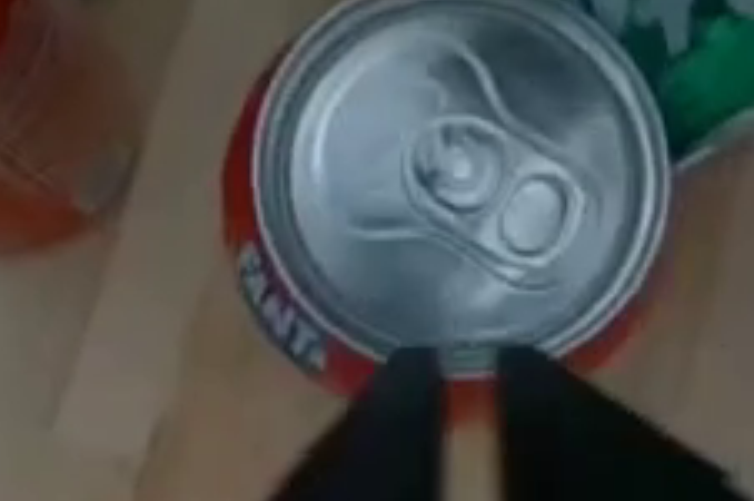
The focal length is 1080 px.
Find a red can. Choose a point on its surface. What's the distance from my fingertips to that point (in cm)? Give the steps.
Where the fingertips would meet: pixel (455, 400), depth ~ 11.0 cm
Red can: pixel (455, 202), depth ~ 13.9 cm
Ahead = object depth - fingertip depth = 13.9 - 11.0 = 2.9 cm
Right of the fingertips ~ 0.3 cm
Down from the fingertips ~ -2.0 cm
Distance = sqrt(ahead**2 + right**2 + down**2) = sqrt(2.9**2 + 0.3**2 + (-2.0)**2) = 3.5 cm
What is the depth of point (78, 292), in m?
0.26
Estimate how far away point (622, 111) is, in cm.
14.2
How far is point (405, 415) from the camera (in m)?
0.09
